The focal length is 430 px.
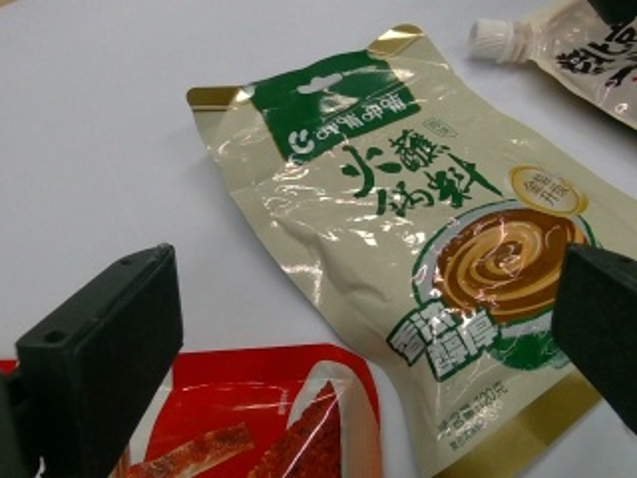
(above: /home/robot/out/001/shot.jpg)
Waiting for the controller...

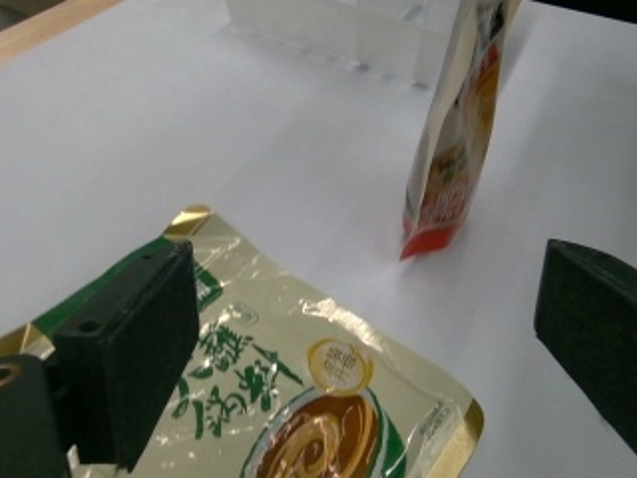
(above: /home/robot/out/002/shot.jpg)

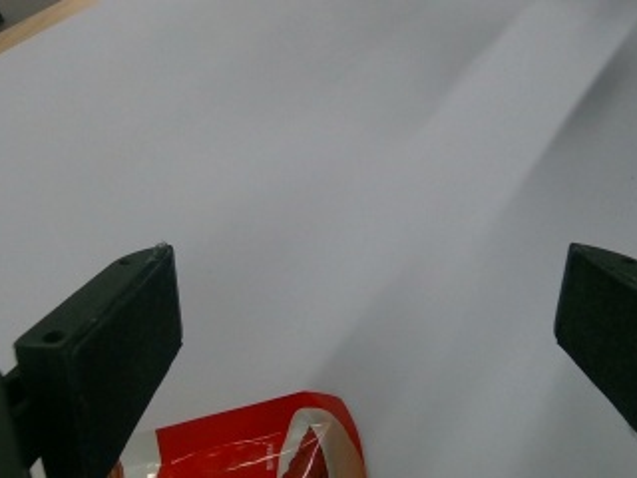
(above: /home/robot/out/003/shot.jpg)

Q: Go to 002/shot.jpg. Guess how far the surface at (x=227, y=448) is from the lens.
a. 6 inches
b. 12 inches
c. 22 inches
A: a. 6 inches
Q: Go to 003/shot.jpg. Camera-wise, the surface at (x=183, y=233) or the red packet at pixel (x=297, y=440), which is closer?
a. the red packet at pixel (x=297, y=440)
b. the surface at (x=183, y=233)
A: a. the red packet at pixel (x=297, y=440)
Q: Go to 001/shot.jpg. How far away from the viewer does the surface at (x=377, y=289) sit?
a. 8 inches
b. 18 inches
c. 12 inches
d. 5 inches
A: d. 5 inches
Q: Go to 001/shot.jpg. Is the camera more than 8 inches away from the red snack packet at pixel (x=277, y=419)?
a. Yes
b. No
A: b. No
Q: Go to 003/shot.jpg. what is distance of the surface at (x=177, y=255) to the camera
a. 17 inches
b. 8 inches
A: b. 8 inches
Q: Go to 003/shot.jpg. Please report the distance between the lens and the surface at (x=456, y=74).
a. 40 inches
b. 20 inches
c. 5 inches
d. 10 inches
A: d. 10 inches
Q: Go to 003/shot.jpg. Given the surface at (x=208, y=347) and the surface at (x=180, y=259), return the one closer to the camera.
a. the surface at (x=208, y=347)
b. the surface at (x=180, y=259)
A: a. the surface at (x=208, y=347)
